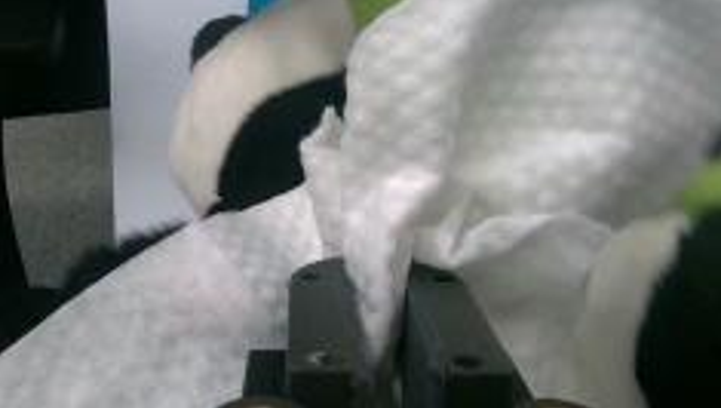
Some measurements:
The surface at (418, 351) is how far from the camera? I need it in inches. about 3.4 inches
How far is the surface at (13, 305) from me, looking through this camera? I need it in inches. about 14.5 inches
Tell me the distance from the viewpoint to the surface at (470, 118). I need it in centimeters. about 11.6 centimeters
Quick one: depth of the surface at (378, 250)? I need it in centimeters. about 10.6 centimeters
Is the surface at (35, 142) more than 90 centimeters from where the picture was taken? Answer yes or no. yes
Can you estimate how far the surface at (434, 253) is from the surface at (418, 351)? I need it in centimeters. about 3.1 centimeters
